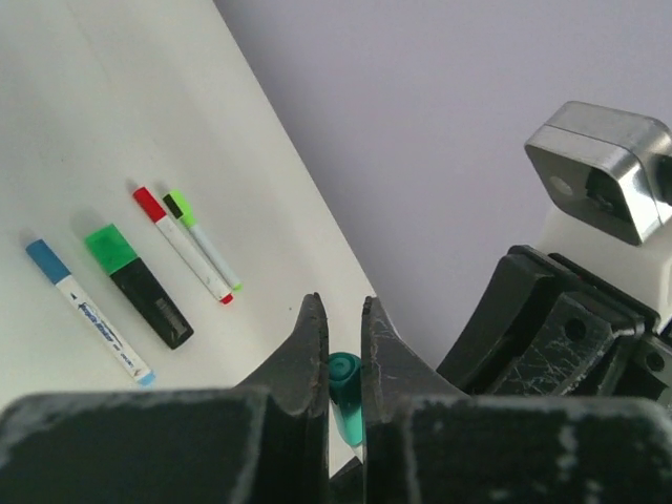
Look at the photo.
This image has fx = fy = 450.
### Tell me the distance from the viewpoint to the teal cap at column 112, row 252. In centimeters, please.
33.6 centimeters

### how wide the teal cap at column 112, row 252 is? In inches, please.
0.9 inches

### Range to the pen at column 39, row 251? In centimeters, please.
29.8 centimeters

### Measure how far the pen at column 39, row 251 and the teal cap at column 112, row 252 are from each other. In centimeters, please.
4.8 centimeters

